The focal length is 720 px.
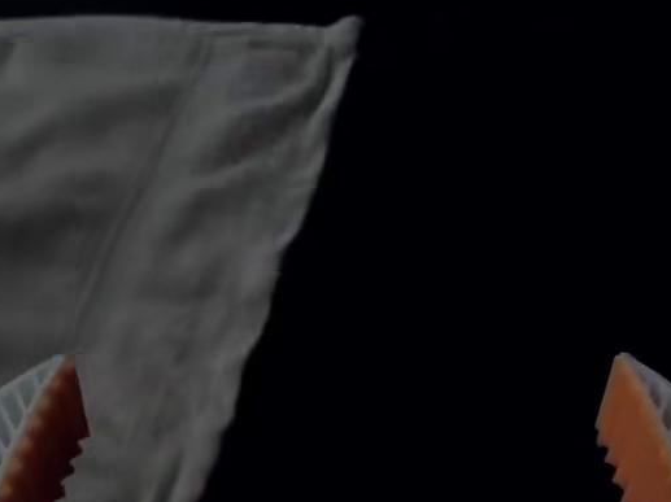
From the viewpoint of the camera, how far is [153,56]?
1.181ft

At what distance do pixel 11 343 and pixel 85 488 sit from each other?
0.258 ft

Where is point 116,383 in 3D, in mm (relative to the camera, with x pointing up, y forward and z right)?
(-55, 281, -91)

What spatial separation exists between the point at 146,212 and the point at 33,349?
82 millimetres

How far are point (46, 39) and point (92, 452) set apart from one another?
0.820 feet

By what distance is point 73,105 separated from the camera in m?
0.351

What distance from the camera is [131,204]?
319 mm

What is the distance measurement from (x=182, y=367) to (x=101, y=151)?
0.404ft

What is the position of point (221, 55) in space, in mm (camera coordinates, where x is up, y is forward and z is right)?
(101, 353, -59)

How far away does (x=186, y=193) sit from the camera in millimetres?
316

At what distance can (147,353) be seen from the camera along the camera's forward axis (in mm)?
285

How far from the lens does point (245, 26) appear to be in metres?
0.363

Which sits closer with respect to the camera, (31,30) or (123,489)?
(123,489)

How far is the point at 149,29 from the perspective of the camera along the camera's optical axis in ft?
1.222

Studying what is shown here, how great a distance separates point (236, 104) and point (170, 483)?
0.179 m

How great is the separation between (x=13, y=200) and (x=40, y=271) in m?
0.048

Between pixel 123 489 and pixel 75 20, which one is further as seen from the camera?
pixel 75 20

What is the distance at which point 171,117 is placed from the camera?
1.107 feet

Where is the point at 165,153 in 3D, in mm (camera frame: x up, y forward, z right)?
(46, 328, -80)

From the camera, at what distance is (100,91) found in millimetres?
353
